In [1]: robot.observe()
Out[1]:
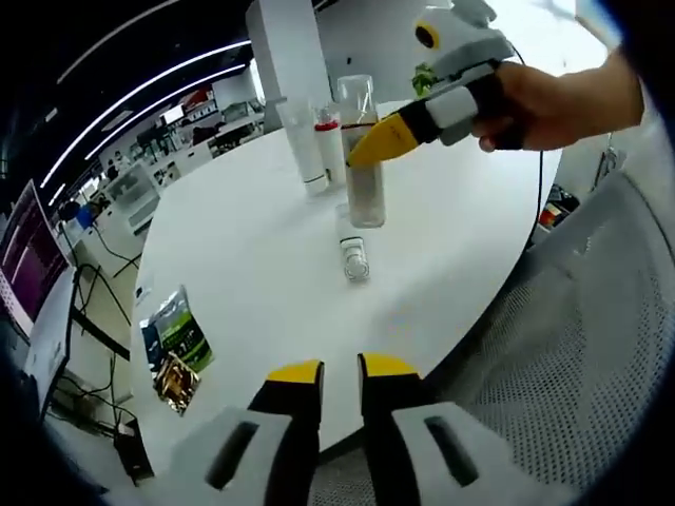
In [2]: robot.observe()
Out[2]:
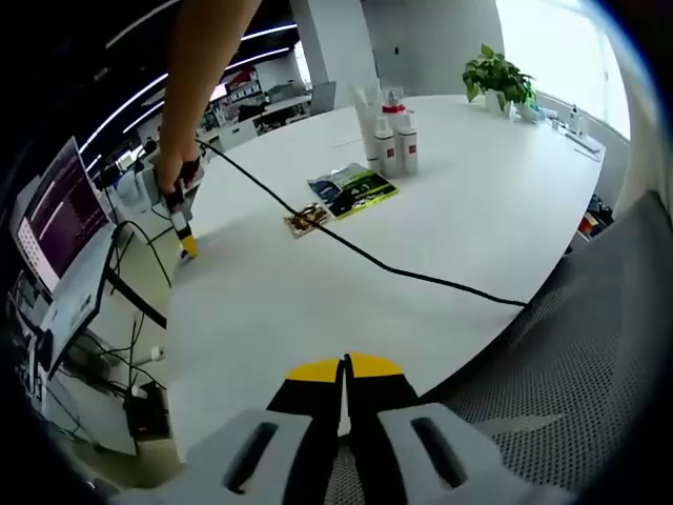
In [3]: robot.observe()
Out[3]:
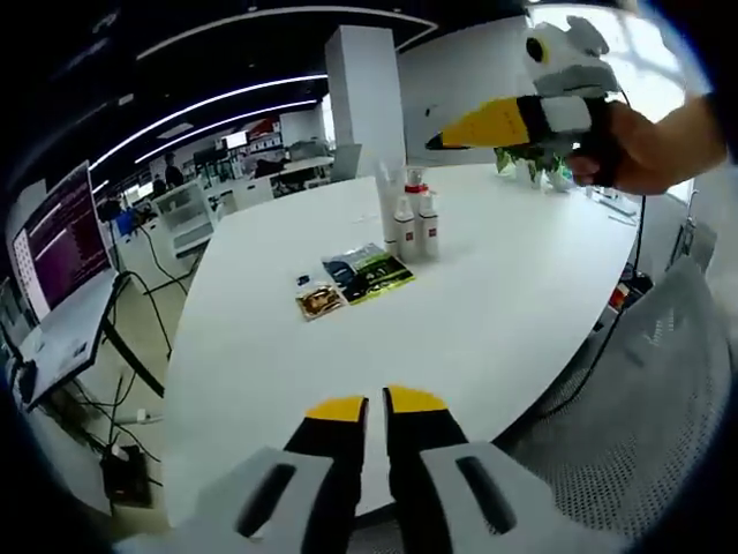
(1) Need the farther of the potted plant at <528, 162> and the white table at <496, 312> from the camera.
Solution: potted plant
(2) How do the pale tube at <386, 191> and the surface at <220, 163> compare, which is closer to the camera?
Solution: pale tube at <386, 191>
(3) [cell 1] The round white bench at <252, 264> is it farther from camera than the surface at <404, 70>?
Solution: no
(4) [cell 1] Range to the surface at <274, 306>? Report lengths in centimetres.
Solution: 24.8
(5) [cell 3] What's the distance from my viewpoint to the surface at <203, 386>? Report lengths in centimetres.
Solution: 23.9
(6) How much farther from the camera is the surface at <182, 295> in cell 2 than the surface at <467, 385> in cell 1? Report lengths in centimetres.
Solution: 14.1
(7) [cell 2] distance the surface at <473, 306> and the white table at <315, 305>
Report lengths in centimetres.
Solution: 17.0
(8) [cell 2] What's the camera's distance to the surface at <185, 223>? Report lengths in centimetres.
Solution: 31.1
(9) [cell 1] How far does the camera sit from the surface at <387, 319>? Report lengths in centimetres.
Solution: 21.5
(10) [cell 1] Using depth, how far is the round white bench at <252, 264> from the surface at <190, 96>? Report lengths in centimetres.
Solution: 554.4
